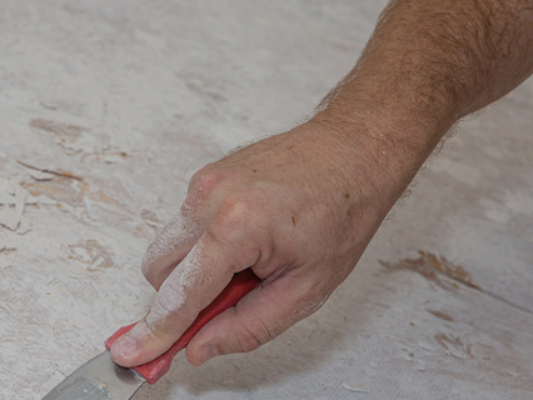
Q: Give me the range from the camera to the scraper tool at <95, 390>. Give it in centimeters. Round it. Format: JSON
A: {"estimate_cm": 70}
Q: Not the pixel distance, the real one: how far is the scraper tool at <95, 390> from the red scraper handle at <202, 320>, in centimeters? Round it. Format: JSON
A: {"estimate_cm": 7}
